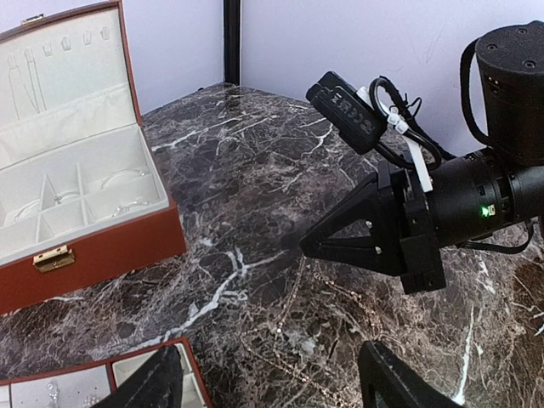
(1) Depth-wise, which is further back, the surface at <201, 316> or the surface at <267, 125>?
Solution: The surface at <267, 125>
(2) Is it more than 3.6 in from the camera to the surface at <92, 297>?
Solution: Yep
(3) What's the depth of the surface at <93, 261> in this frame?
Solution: 9 in
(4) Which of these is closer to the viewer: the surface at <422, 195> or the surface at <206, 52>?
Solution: The surface at <422, 195>
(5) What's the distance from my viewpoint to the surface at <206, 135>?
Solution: 17 in
